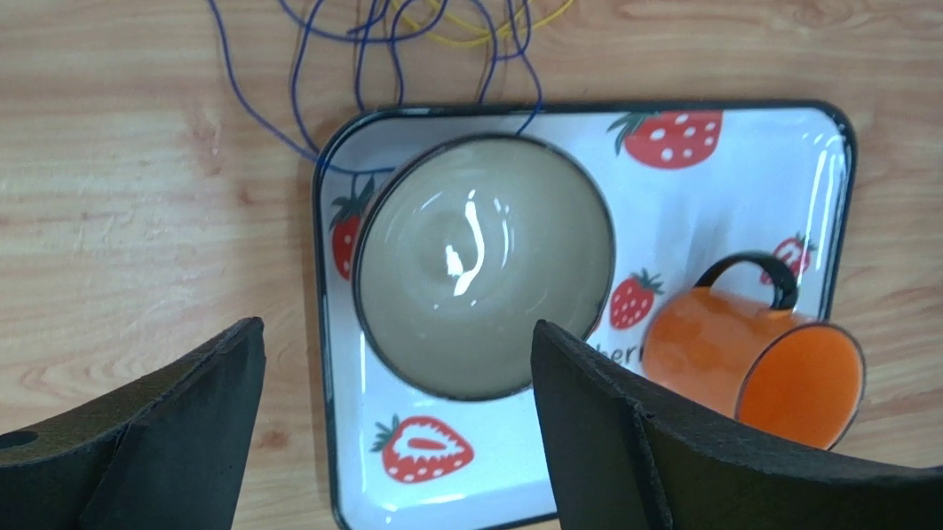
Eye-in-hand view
How far is the orange mug near 757,349 displaced sideways from the gripper fingers? Answer: About 18.9 centimetres right, I think.
gripper to the strawberry-print tray near 722,176: go left or go right? Answer: Going by the photo, right.
What is the remaining forward travel for the fingers to reach the strawberry-print tray near 722,176? Answer: 19.9 centimetres along the approach axis.
how far in front of the tool tip is the orange mug near 757,349, along the approach Answer: Looks like 8.0 centimetres.
